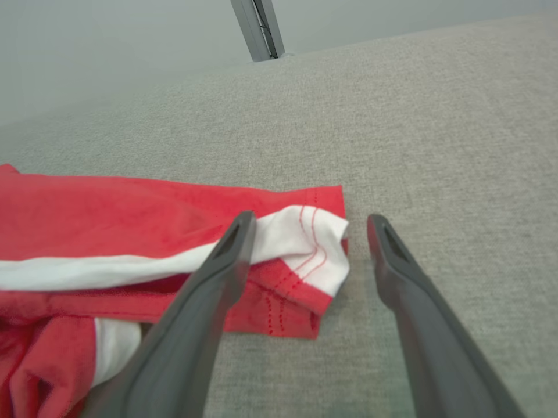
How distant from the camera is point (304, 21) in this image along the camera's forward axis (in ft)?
1.723

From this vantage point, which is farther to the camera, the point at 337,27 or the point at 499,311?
the point at 337,27

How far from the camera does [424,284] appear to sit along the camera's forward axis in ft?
0.238

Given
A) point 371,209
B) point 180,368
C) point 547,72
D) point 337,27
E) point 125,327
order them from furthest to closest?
point 337,27, point 547,72, point 371,209, point 125,327, point 180,368

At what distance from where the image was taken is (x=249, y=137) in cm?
20.2

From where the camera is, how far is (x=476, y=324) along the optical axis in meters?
0.095

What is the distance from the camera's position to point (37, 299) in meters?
0.109

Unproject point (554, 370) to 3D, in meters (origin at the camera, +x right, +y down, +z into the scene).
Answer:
(0.090, 0.054, 0.080)

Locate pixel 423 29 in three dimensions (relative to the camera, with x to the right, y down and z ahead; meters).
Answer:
(0.270, -0.339, 0.496)

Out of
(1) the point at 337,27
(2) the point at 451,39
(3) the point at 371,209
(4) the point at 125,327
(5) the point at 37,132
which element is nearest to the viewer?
(4) the point at 125,327

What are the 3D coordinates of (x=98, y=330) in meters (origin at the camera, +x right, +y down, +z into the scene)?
(-0.065, 0.044, 0.110)

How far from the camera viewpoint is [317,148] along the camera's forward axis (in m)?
0.175

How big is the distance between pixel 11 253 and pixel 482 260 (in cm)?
19.3

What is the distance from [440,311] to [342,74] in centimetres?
21.8

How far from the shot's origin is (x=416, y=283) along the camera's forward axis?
0.240 feet

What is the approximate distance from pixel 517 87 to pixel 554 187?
87 millimetres

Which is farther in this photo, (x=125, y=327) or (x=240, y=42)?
(x=240, y=42)

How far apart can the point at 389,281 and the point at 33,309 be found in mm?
122

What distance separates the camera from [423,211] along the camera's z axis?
0.417ft

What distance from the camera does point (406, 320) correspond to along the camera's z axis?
0.229ft

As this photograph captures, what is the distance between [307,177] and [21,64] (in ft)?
2.651

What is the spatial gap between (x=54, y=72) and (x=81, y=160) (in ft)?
1.911

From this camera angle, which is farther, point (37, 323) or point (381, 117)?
point (381, 117)
